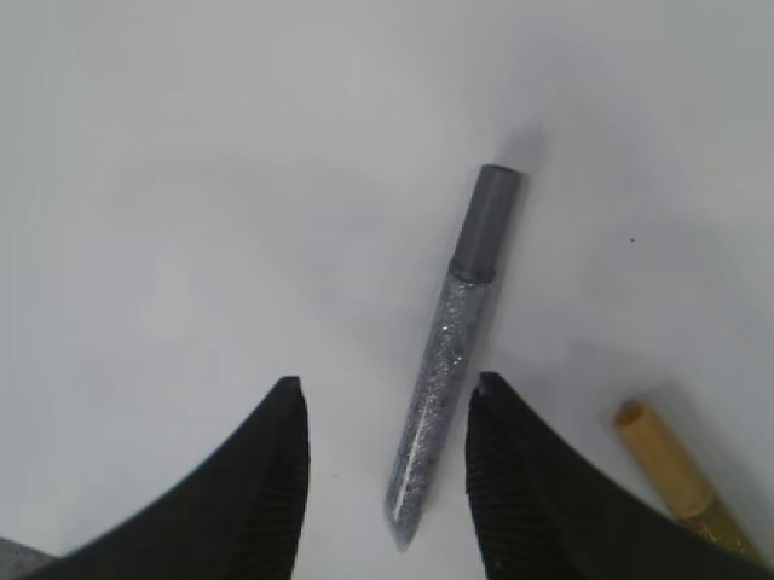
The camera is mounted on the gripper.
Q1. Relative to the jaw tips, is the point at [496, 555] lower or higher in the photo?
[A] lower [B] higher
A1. [A]

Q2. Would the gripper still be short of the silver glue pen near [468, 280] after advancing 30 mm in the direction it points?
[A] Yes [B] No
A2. [A]

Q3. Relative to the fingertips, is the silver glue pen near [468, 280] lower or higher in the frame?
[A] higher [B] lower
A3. [A]

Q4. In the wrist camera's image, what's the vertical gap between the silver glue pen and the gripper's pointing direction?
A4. Up by 3 mm

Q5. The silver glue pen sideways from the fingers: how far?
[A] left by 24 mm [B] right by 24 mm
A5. [B]

